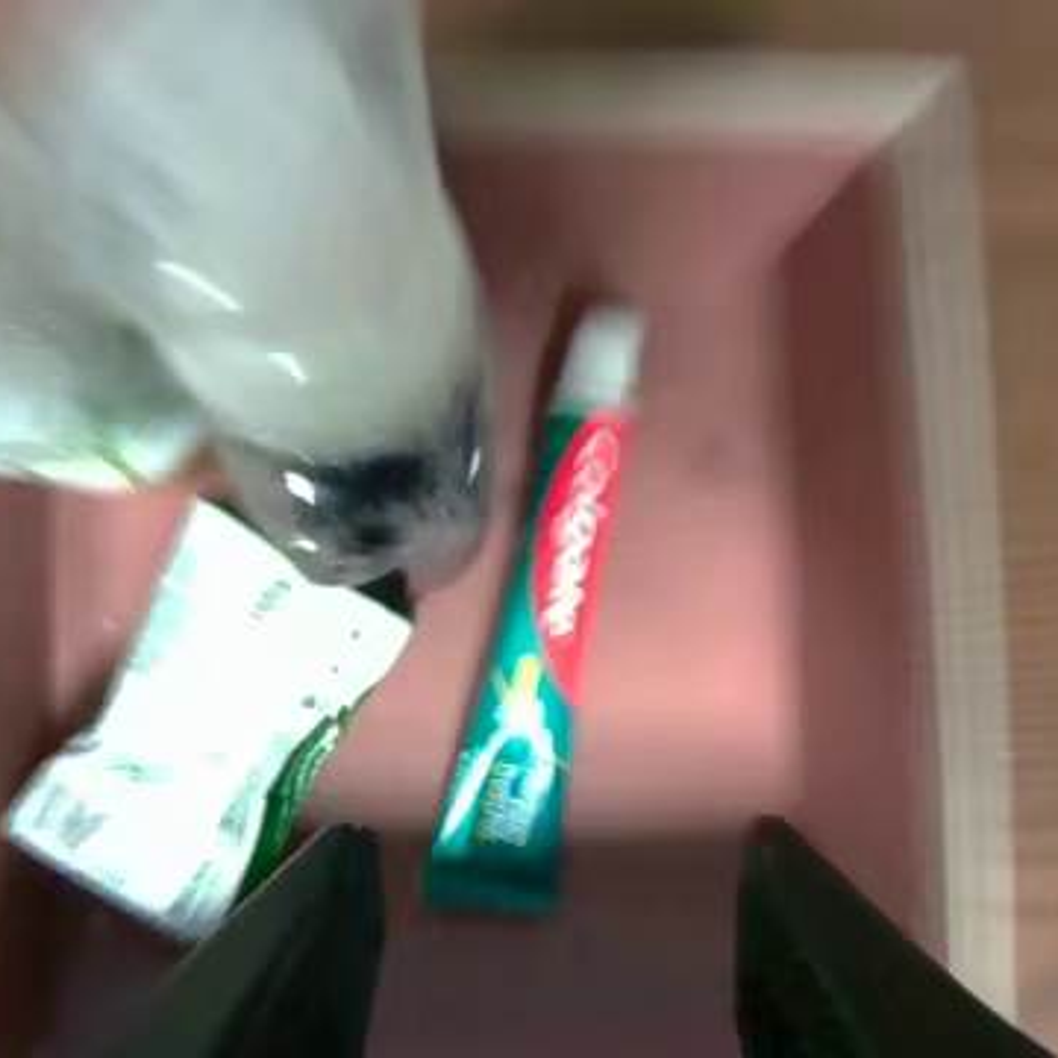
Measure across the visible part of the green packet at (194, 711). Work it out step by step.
Physical size ≈ 5.1 cm
Opposite edges: (122, 668), (314, 783)
Size in the image = sqrt((314 - 122)^2 + (783 - 668)^2) = 224 px
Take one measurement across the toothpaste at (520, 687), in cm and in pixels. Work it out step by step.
Physical size ≈ 14.3 cm
Opposite edges: (487, 908), (576, 330)
Size in the image = sqrt((576 - 487)^2 + (908 - 330)^2) = 585 px
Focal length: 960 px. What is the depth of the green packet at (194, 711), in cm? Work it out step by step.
Depth = focal length * physical size / size in the image = 960 * 5.1 / 224 = 21.9 cm
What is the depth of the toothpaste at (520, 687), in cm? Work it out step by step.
Depth = focal length * physical size / size in the image = 960 * 14.3 / 585 = 23.5 cm
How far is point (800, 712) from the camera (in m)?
0.243
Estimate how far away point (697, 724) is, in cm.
24.4
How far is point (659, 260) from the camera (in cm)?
24.7
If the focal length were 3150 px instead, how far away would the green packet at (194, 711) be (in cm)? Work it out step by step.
Depth = focal length * physical size / size in the image = 3150 * 5.1 / 224 = 71.7 cm
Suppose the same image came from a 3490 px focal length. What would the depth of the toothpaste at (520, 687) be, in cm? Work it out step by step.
Depth = focal length * physical size / size in the image = 3490 * 14.3 / 585 = 85.3 cm
